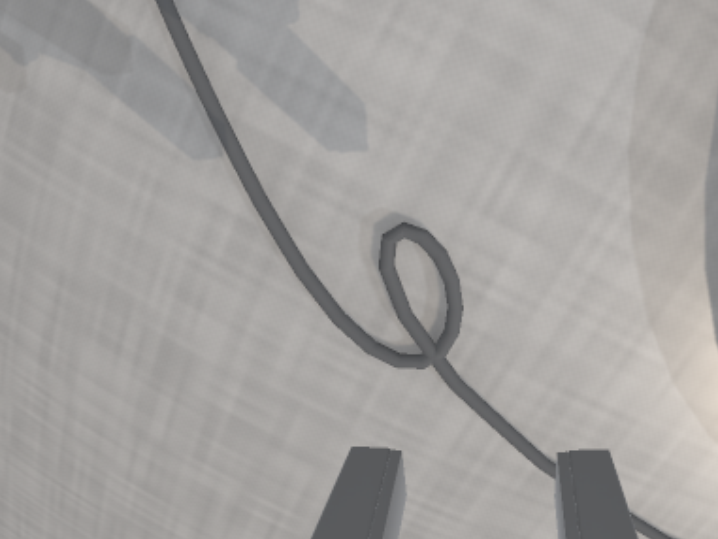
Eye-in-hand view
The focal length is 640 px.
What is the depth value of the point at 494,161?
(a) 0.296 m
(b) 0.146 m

(b) 0.146 m

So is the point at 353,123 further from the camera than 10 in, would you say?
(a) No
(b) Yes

(a) No

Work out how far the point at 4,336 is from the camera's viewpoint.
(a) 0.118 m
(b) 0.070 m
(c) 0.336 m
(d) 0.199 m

(d) 0.199 m

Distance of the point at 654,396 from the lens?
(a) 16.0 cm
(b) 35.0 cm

(a) 16.0 cm

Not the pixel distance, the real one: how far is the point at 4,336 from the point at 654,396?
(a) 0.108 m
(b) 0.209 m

(b) 0.209 m

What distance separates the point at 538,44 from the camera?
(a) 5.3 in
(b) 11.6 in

(a) 5.3 in

